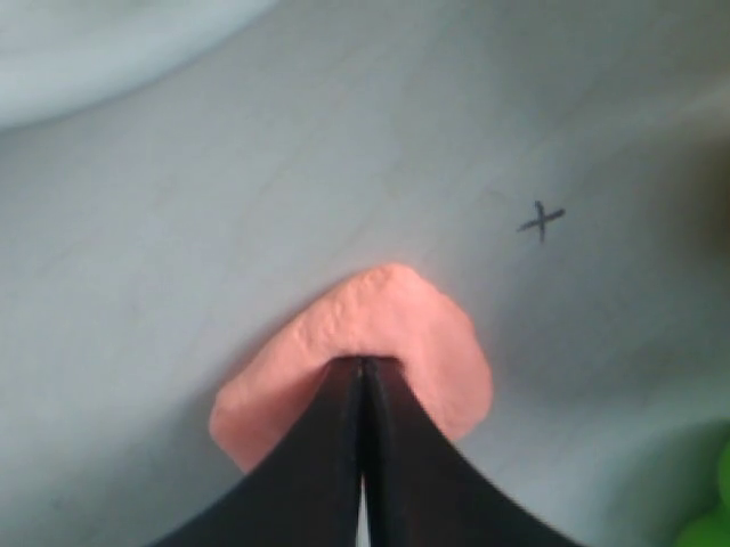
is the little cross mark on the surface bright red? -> no, the little cross mark is dark, not bright red.
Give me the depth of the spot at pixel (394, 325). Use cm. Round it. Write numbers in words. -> Ten centimetres.
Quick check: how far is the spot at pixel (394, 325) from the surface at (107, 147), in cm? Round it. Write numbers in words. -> Six centimetres.
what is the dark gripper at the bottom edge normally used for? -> grasping and moving things
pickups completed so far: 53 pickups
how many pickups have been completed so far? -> 53 pickups
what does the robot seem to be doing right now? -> reaching for or gripping the soft pinkish-orange thing
